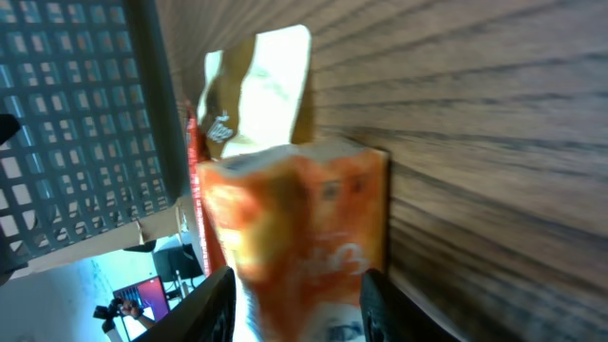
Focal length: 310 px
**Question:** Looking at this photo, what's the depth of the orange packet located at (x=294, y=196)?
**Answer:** 8.2 cm

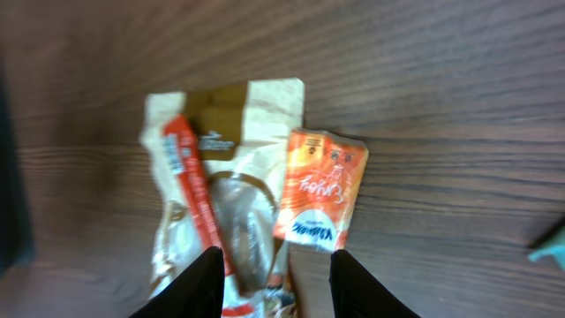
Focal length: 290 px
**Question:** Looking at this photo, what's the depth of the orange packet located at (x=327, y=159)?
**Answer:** 17.7 cm

